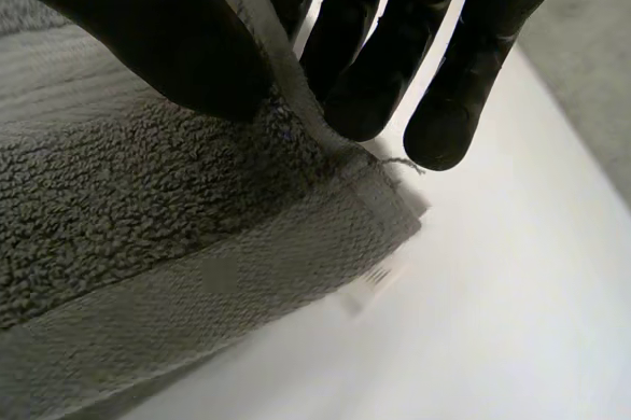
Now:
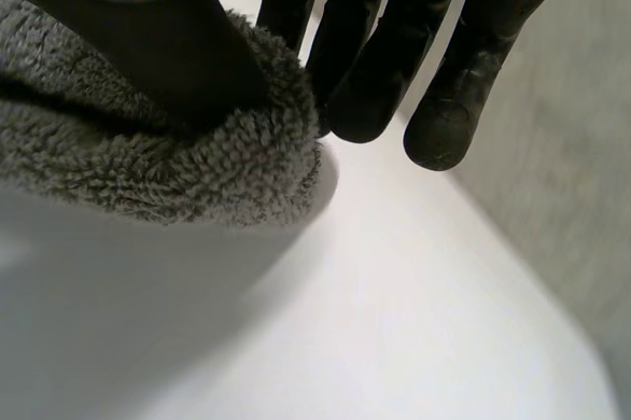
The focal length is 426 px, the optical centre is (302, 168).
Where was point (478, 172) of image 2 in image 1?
[552, 20]
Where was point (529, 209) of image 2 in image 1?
[613, 59]
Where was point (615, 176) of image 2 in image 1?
out of view
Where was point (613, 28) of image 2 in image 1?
out of view
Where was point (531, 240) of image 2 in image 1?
[612, 97]
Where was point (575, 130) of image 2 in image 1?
out of view
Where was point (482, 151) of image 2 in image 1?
out of view
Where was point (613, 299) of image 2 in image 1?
out of view
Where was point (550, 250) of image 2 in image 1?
out of view
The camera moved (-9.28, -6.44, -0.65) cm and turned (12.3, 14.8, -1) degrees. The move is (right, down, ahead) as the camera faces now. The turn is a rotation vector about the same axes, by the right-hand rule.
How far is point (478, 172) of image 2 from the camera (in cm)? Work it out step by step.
In image 1: (552, 20)
Lens distortion: small
Corrected for the turn = (552, 20) rotated by (-12.3, -14.8, 1) degrees = (415, 130)
Disparity in x = 415 − 478 = -63 px
Pixels from centre = 415 − 302 = 113 px
Depth = (focal length × move right − pixels from centre × move ahead) / disparity = (426 × (-9.28) − 113 × (-0.65)) / (-63) = (-3953.28 − (-73.45)) / (-63) = -3879.83 / (-63) = 61.6 cm
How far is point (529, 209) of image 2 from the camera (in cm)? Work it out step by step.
In image 1: (613, 59)
Lens distortion: small
Corrected for the turn = (613, 59) rotated by (-12.3, -14.8, 1) degrees = (463, 165)
Disparity in x = 463 − 529 = -66 px
Pixels from centre = 463 − 302 = 161 px
Depth = (focal length × move right − pixels from centre × move ahead) / disparity = (426 × (-9.28) − 161 × (-0.65)) / (-66) = (-3953.28 − (-104.65)) / (-66) = -3848.63 / (-66) = 58.3 cm
